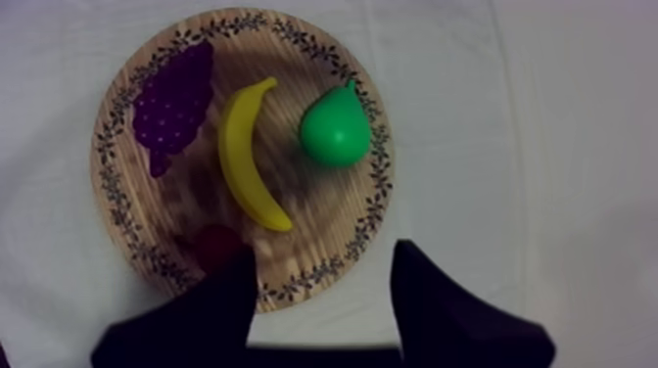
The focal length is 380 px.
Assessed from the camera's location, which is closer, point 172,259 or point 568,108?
point 172,259

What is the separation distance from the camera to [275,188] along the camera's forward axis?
370 millimetres

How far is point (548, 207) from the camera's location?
0.452 meters

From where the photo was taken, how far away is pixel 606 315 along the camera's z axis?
381mm

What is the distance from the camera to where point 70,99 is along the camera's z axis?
29.4 cm

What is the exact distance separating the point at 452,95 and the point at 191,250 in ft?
1.106

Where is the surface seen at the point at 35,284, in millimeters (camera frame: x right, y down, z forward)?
(-310, 101, 287)

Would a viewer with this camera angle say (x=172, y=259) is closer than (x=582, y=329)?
Yes

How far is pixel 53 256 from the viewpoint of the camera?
11.59 inches

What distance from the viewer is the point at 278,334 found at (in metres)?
0.378

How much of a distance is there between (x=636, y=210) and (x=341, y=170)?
13.72 inches

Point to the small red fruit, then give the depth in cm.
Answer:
(215, 245), 31.5 cm

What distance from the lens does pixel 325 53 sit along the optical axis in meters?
0.371

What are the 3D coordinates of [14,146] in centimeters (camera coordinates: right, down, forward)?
(-32.3, -3.9, 27.4)

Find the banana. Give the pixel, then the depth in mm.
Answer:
(246, 157), 327 mm

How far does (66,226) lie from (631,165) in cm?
60.6

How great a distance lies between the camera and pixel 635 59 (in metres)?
0.315

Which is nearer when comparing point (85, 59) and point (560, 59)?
point (85, 59)

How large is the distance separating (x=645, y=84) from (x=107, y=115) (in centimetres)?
56.0
